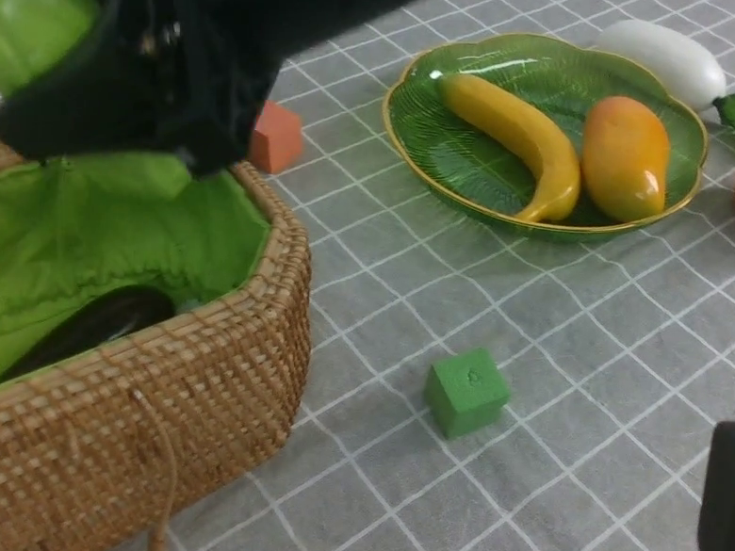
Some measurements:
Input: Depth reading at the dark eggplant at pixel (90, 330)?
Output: 18.9 in or so.
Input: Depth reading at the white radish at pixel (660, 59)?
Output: 29.8 in or so.
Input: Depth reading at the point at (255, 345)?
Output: 15.9 in or so.
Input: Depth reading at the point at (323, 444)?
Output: 19.6 in or so.
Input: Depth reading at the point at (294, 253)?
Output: 17.1 in or so.
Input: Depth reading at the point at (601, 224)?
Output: 24.1 in or so.
